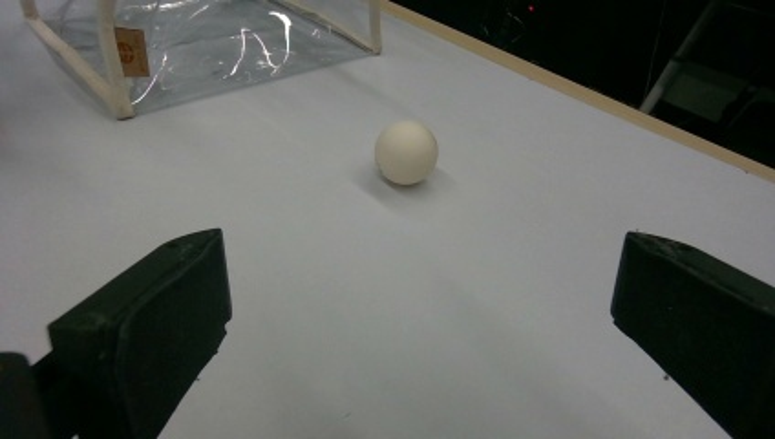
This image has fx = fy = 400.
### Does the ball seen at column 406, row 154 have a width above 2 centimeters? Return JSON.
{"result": true}

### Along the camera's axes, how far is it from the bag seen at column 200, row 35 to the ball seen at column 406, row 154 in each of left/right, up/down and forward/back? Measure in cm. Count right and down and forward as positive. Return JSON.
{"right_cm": 19.6, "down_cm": 14.3, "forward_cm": -15.5}

